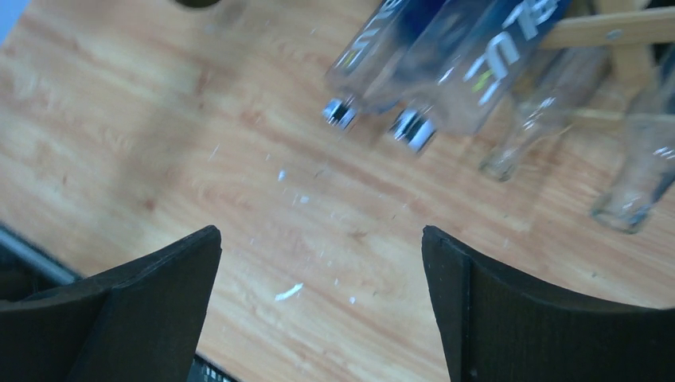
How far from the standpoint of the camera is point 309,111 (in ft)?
1.39

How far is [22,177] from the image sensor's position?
458 mm

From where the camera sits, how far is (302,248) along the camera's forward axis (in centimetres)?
39.5

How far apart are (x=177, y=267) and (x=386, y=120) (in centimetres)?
33.9

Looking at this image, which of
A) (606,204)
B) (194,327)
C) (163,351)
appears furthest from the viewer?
(606,204)

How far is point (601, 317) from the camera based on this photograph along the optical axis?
49 mm

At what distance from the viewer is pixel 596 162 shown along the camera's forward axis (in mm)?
372

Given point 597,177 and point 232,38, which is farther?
point 232,38

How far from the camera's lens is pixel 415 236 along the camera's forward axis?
38.2 centimetres

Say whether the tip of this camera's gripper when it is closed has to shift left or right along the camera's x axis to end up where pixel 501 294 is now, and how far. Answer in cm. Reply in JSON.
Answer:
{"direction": "right", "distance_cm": 4.5}

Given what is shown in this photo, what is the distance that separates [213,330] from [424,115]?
1.082ft

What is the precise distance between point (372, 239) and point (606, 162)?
27.0 cm

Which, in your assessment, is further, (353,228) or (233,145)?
(233,145)

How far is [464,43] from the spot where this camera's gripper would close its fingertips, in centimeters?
17.4

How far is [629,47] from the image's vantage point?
242 millimetres

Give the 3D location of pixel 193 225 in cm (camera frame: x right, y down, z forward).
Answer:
(-17.1, 4.5, 41.6)

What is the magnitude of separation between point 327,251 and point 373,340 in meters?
0.11

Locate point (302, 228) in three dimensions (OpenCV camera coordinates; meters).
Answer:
(-0.037, 0.046, 0.399)

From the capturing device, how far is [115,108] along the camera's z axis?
1.506 feet

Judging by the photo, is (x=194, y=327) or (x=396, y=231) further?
(x=396, y=231)

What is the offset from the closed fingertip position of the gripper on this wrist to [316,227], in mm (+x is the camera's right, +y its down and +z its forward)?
(-15, 25, 248)

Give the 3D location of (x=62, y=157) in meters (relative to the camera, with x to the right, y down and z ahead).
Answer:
(-0.366, -0.043, 0.456)

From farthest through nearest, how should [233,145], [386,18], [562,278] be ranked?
[233,145]
[562,278]
[386,18]

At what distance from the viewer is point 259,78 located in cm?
44.0

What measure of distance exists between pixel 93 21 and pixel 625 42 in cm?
62.0

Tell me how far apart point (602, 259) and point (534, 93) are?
194 millimetres

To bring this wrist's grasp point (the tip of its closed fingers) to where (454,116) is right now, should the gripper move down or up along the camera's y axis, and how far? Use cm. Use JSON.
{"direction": "up", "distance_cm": 7.1}
